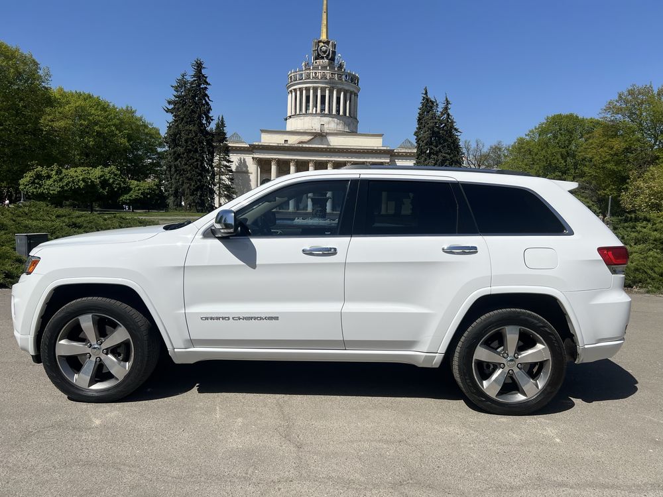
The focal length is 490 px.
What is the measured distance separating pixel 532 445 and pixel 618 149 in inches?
1933

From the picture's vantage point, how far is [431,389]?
4.46 m

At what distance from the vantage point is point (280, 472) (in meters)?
3.00

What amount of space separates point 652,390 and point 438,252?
8.57ft

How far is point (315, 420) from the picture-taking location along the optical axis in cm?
374

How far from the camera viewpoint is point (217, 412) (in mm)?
3854

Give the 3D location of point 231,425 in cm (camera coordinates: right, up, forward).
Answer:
(-74, -131, 363)

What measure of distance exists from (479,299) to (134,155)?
249 ft

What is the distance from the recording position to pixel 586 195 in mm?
51531

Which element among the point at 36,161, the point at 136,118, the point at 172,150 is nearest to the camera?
the point at 36,161

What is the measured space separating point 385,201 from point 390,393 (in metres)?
1.71

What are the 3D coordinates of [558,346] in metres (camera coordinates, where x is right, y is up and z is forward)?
(1.76, -0.76, 3.80)

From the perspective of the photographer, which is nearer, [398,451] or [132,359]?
[398,451]

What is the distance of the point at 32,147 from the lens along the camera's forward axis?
39438 mm

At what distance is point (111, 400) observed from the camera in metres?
3.98

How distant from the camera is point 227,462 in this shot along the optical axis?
310cm

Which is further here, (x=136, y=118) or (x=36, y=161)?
(x=136, y=118)

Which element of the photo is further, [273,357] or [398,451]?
[273,357]

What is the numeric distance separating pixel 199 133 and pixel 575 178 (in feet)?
145

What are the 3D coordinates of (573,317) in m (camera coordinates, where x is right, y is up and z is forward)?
(1.87, -0.53, 3.78)

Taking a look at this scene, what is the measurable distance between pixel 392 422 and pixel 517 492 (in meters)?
1.10

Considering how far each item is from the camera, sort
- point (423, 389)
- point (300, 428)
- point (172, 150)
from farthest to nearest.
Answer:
point (172, 150)
point (423, 389)
point (300, 428)

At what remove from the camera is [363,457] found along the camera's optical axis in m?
3.19
